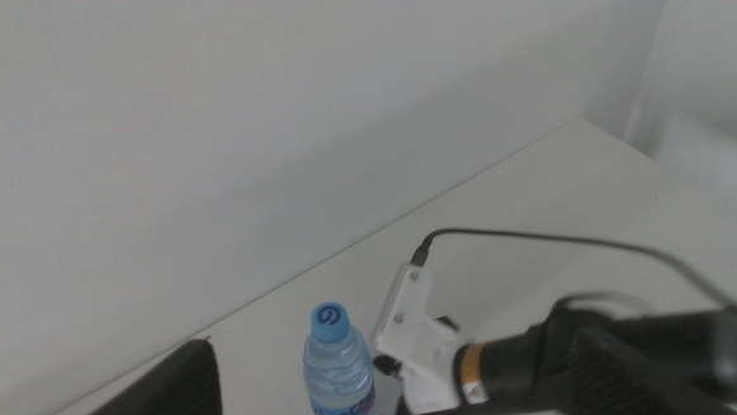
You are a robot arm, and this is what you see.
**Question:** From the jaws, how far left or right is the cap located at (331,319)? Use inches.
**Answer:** My estimate is 1.6 in to the left.

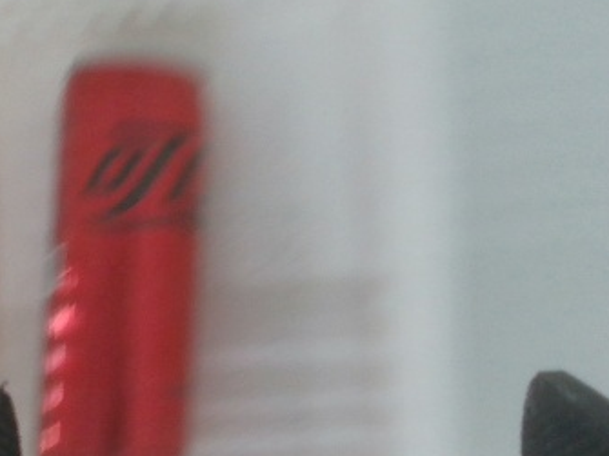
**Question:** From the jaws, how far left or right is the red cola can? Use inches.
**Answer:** My estimate is 1.7 in to the left.

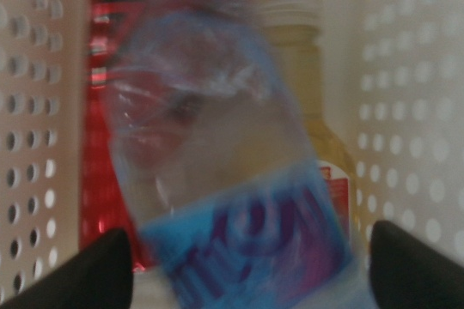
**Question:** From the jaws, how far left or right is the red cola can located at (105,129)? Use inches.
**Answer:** My estimate is 3.0 in to the left.

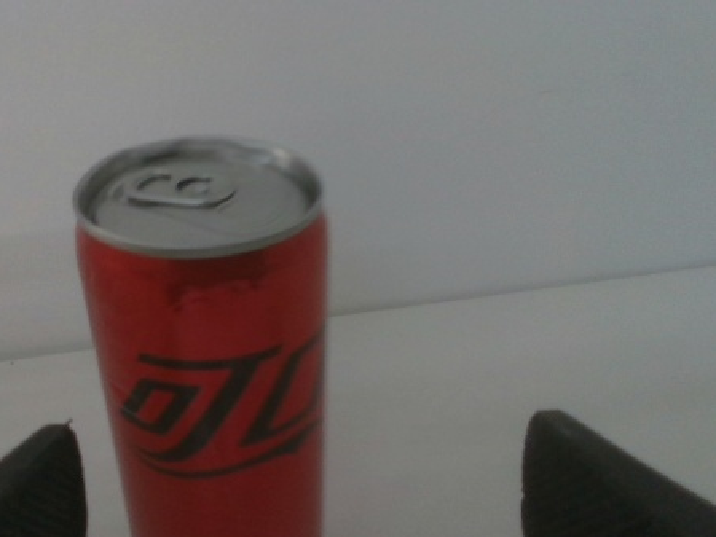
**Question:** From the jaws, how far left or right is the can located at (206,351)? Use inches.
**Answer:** My estimate is 0.9 in to the left.

